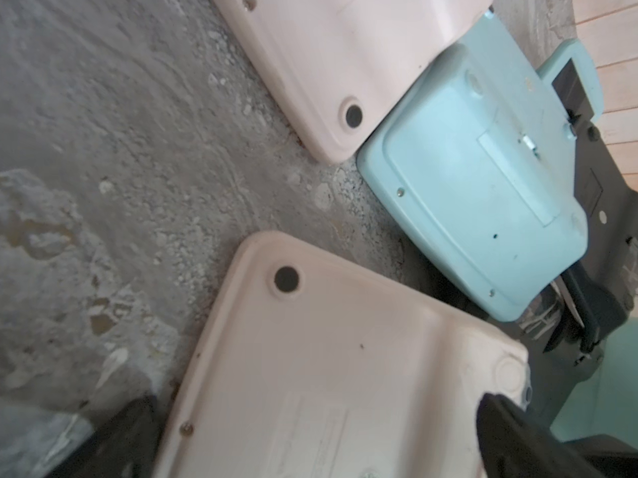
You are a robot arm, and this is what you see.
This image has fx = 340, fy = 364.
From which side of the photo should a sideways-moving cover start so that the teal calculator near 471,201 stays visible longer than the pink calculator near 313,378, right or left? left
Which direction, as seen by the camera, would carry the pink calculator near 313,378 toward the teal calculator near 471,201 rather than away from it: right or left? right
